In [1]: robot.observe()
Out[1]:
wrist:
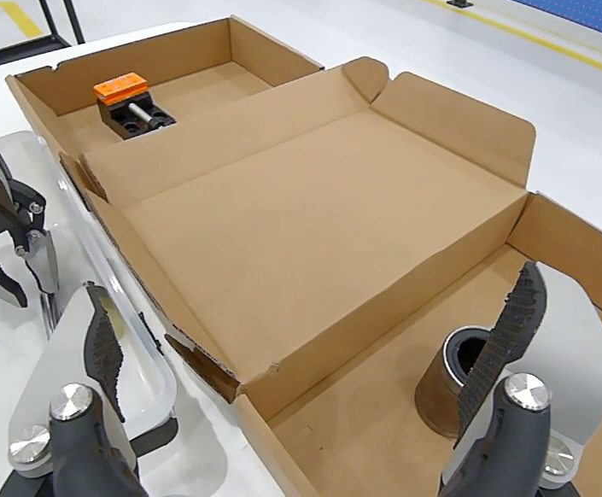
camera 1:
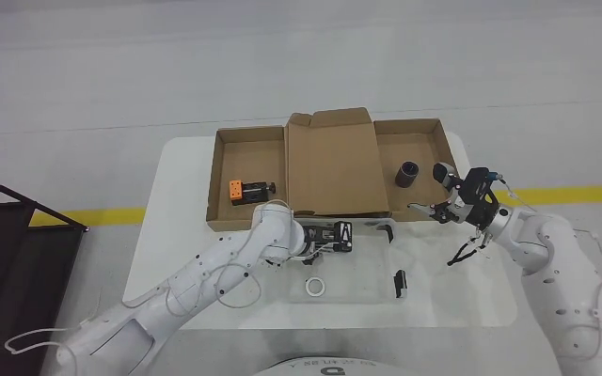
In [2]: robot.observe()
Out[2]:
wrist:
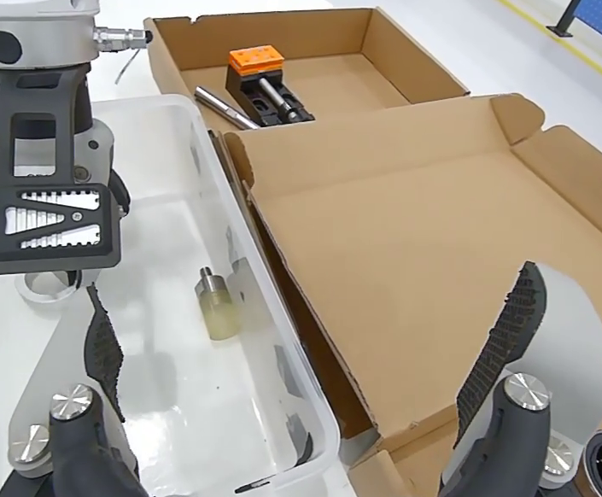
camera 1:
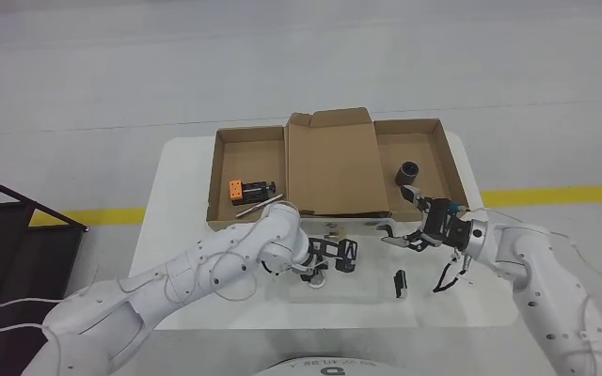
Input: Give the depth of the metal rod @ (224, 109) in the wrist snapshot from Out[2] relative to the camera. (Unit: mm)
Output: 477 mm.
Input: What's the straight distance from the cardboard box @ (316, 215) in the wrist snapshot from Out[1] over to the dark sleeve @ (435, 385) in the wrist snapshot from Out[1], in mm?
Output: 167 mm.
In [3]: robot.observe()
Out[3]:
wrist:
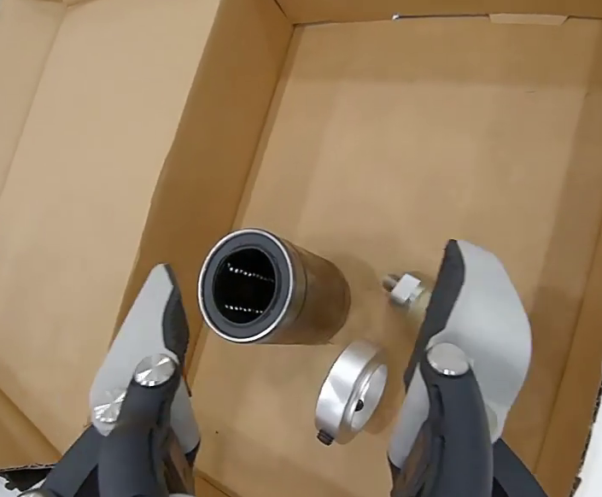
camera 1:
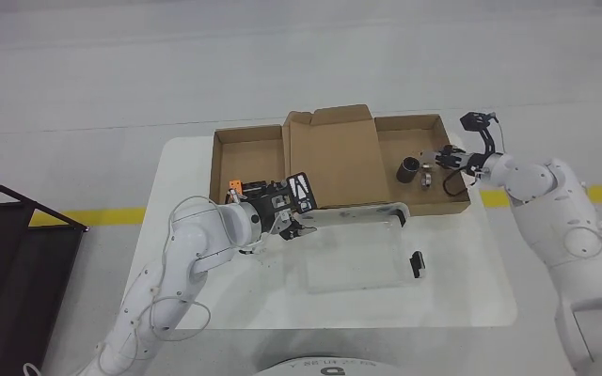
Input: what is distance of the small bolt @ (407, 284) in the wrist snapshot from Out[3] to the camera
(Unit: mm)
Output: 208 mm.
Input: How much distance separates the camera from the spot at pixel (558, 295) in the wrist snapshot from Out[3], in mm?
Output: 184 mm.
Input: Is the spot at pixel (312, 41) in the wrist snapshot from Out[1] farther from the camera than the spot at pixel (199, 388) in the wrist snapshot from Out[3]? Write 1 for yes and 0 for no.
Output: 1
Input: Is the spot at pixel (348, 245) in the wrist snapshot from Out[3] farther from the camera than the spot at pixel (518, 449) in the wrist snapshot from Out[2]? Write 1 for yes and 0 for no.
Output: 1
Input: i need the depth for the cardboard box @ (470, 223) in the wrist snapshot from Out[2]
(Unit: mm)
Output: 365 mm.
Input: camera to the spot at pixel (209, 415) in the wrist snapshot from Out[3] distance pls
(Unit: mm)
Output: 256 mm.
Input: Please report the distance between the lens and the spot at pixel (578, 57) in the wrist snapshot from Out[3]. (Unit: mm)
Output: 198 mm.
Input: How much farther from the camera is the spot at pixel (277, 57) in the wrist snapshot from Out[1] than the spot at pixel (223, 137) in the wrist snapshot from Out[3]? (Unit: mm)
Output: 303 mm.
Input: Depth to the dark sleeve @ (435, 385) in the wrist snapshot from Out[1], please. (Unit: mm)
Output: 265 mm.
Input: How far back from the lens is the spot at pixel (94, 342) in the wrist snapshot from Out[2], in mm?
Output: 96 mm.
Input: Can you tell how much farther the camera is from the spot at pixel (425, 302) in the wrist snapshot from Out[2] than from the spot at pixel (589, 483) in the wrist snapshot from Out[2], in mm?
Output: 75 mm.
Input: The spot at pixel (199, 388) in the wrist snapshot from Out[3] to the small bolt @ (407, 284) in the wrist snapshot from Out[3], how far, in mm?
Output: 149 mm.
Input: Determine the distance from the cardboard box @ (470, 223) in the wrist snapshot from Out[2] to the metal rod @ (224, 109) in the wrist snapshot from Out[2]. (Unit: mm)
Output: 299 mm.
